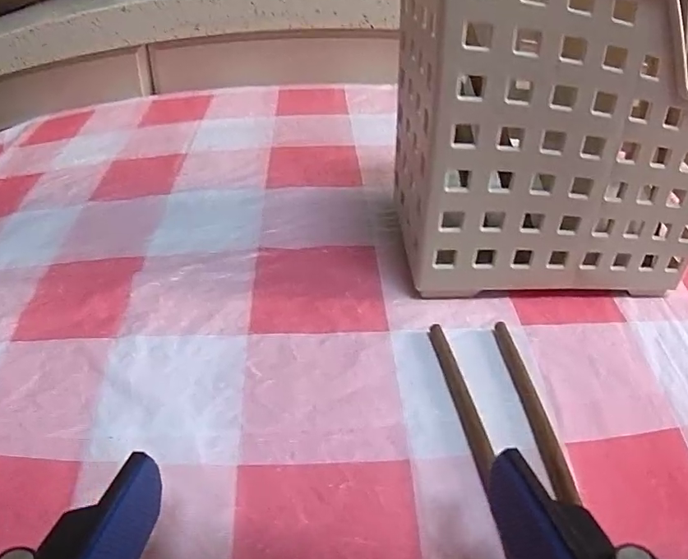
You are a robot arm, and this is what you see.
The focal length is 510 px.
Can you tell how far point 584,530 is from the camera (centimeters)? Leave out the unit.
7.5
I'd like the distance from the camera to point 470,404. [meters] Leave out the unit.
0.173
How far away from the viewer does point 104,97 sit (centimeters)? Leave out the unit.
42.1
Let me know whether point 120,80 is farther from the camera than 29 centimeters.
Yep.
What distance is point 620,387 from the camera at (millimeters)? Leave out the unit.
181
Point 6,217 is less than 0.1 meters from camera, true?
Nope.
